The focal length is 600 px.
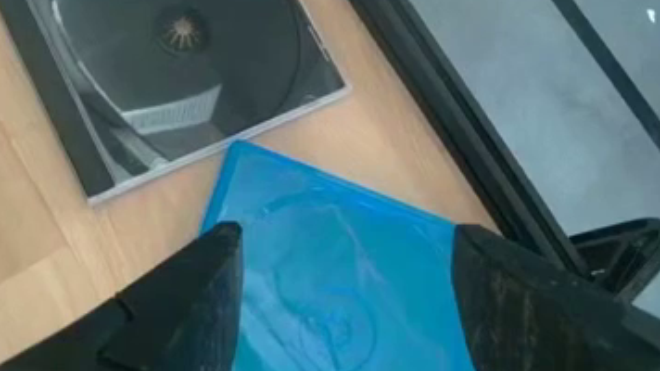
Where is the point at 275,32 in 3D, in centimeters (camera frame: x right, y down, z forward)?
(-2.9, -8.1, 31.4)

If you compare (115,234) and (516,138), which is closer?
(115,234)

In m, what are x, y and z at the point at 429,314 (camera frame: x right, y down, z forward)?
(0.048, 0.063, 0.303)

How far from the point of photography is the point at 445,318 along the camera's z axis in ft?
1.004

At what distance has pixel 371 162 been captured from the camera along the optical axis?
1.041 ft

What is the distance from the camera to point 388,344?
0.954 feet

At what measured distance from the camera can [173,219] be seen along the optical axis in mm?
270

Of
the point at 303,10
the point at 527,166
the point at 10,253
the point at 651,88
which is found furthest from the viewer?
the point at 651,88

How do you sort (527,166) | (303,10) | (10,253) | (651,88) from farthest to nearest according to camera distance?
(651,88) → (527,166) → (303,10) → (10,253)

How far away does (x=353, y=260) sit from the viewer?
295mm

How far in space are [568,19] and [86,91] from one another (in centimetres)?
169.8

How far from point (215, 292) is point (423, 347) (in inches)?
8.96

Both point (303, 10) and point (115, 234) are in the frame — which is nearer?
point (115, 234)

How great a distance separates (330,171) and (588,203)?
141.2 cm

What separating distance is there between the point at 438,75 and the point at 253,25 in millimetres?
104

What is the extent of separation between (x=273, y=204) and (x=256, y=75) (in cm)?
6.9

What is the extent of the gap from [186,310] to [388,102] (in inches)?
10.52

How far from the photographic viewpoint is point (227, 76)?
298 millimetres

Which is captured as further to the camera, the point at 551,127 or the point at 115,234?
the point at 551,127

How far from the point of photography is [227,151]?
11.31 inches

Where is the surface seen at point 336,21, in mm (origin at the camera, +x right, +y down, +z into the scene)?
(3, -91, 331)

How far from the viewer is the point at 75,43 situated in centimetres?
27.2

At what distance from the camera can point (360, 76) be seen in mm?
328
